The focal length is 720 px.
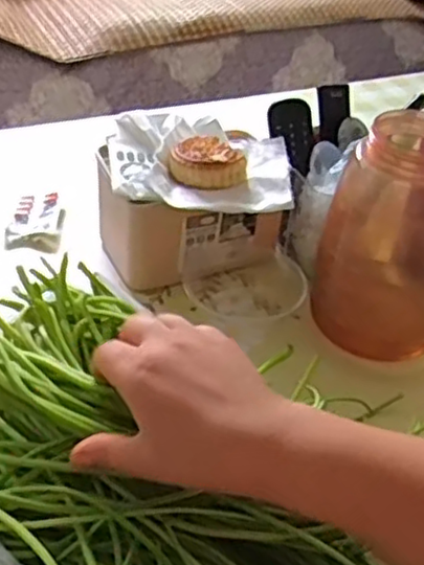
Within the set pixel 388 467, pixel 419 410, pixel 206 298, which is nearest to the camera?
pixel 388 467

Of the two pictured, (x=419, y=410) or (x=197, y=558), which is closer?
(x=197, y=558)

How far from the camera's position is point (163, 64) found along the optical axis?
4.814 feet

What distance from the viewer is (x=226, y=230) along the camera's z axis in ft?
2.277

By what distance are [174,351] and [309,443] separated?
0.297ft

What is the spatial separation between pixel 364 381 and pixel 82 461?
0.272 m

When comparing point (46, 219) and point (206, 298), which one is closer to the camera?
point (206, 298)

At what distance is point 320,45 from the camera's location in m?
1.602

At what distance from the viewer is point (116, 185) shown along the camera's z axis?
24.59 inches

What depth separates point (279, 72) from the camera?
1.572 metres

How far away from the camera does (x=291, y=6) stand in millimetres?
1548

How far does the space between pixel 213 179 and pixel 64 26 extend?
942 millimetres

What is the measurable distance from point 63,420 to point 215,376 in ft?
0.350

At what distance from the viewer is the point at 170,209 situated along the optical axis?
0.622 m

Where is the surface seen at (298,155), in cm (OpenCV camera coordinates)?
(8.7, -12.7, 71.2)

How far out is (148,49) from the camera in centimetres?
140.3

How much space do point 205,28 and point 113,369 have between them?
119.2cm

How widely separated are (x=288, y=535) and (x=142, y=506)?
8.7 centimetres

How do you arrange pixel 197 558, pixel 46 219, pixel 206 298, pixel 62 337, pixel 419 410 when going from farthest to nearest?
pixel 46 219, pixel 206 298, pixel 419 410, pixel 62 337, pixel 197 558

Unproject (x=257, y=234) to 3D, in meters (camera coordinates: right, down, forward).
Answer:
(0.044, -0.047, 0.700)

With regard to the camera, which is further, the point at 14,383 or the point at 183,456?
the point at 14,383

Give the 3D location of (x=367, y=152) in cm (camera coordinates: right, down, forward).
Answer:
(12.3, -10.3, 55.5)

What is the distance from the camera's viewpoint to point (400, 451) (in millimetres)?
386
